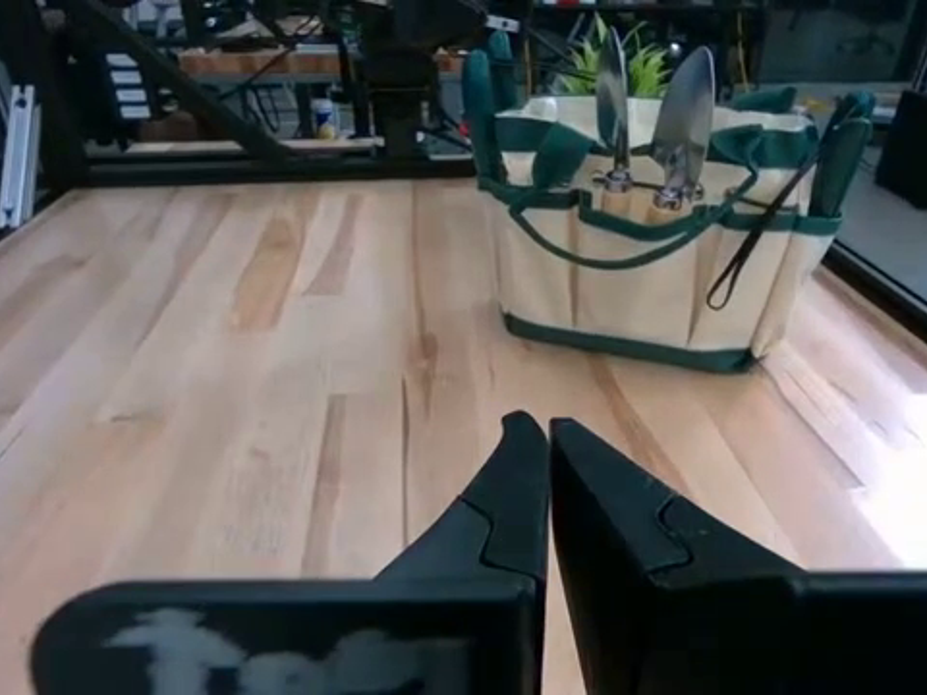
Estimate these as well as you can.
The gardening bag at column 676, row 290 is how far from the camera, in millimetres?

373

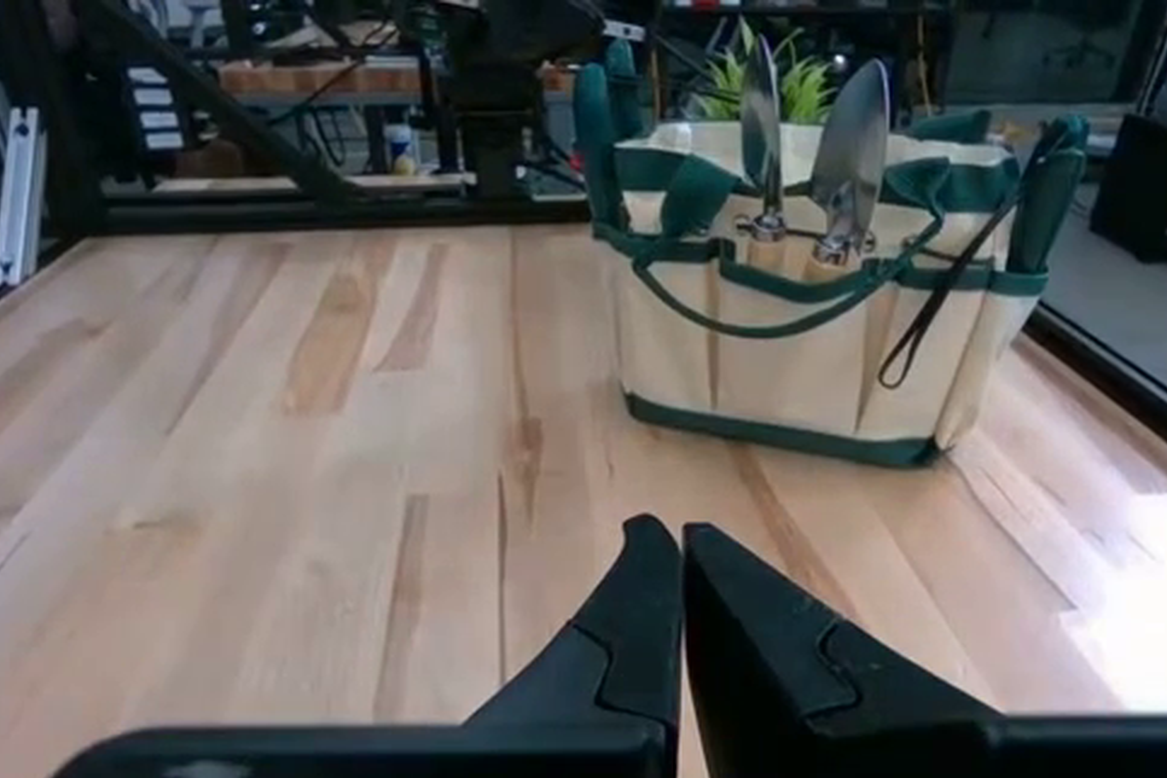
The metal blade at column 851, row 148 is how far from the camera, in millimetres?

319

